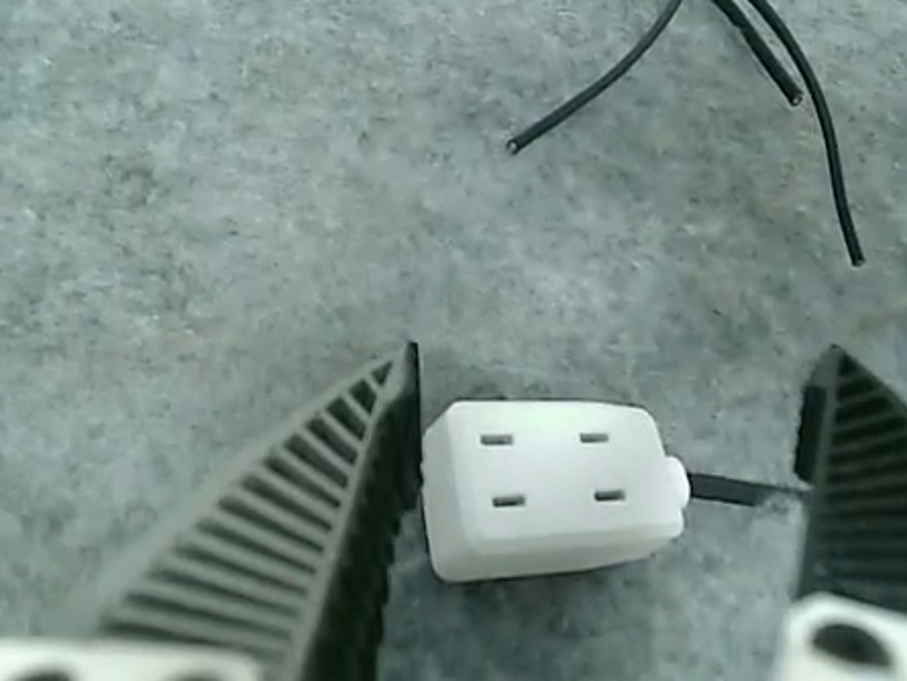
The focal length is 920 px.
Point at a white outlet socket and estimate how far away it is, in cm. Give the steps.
Location: (551, 488)
Endpoints: (555, 402), (555, 571)
Span in pixels = 571 - 402 = 169 px
Real span ≈ 3.2 cm
Depth = focal length × real span / span in pixels = 920 × 3.2 / 169 = 17.4 cm
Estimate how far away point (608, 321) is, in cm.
22.5
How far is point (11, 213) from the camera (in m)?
0.190
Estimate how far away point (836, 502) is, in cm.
9.5
